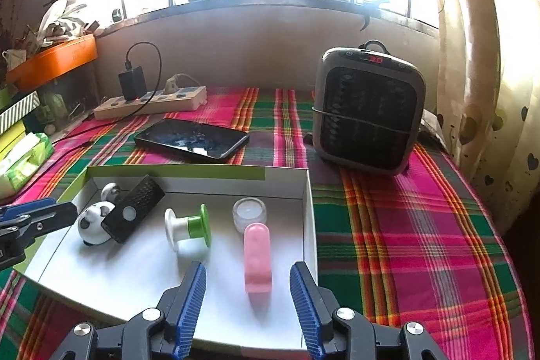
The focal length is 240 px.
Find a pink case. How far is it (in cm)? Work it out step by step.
Position in the image: (257, 256)
Endpoints: (244, 258), (271, 257)
Span in the image = sqrt((271 - 244)^2 + (258 - 257)^2) = 27 px
True span ≈ 1.7 cm
Distance from the camera = focal length * true span / span in the image = 240 * 1.7 / 27 = 15.1 cm
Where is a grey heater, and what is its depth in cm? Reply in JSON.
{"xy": [369, 95], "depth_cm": 19.0}
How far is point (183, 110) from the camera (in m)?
0.404
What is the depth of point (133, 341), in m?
0.062
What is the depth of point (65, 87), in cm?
41.7
